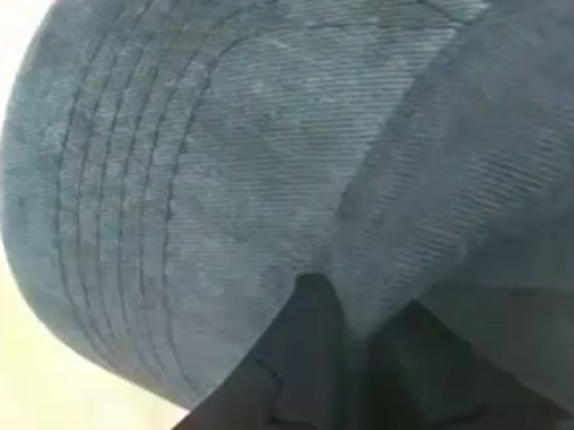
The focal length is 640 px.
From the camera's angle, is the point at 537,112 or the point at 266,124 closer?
the point at 537,112

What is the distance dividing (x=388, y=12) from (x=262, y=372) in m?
0.064

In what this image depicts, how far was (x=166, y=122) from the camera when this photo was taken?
118 mm

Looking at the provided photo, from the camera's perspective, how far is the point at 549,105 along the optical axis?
0.089 m

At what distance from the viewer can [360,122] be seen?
0.337 ft

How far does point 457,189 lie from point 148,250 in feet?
0.200

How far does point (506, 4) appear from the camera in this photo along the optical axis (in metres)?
0.096

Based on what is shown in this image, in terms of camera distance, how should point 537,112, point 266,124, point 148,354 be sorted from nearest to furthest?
point 537,112, point 266,124, point 148,354

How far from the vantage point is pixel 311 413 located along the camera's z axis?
62mm

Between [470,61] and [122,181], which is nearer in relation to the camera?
[470,61]

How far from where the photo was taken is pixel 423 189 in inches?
3.68

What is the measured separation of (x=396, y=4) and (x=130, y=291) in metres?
0.074

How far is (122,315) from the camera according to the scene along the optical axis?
13.0 centimetres

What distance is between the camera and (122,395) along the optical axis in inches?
9.29

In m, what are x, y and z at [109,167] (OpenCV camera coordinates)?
(-0.034, -0.009, 0.122)

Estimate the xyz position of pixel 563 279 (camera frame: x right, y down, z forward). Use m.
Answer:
(0.047, 0.011, 0.108)

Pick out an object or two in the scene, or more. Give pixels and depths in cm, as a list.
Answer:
- stitched brim (168,132): 11.8 cm

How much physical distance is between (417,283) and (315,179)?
0.084ft
